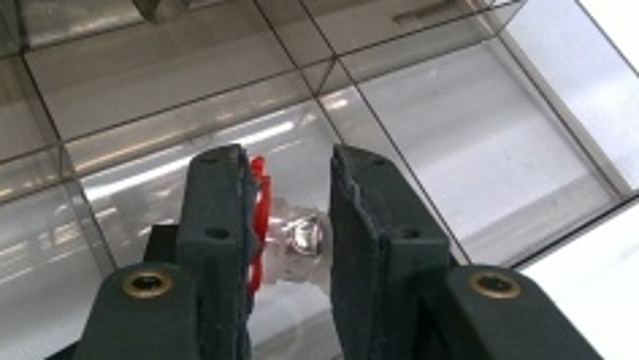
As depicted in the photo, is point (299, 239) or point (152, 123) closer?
point (299, 239)

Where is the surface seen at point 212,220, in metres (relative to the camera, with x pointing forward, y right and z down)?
(0.083, -0.016, 0.006)

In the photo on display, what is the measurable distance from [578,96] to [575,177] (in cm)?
3.3

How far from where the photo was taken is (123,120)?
5.65 inches

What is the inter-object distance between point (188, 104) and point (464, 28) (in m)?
0.098

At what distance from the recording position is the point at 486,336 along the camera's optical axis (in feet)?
0.217

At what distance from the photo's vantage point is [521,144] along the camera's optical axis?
0.184 meters

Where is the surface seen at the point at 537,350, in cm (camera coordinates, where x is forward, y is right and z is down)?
(6.5, 2.3, 1.8)

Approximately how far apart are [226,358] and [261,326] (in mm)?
50

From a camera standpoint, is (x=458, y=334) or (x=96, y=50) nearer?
(x=458, y=334)

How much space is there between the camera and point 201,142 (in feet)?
0.485

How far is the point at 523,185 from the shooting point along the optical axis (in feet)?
0.578

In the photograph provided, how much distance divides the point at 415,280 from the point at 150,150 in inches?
3.30

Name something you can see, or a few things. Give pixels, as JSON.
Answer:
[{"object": "red cap", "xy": [258, 223]}]

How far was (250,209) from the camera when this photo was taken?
0.324ft

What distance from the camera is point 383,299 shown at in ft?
0.271

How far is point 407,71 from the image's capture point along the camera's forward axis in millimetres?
183

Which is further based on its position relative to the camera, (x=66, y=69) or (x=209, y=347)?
(x=66, y=69)
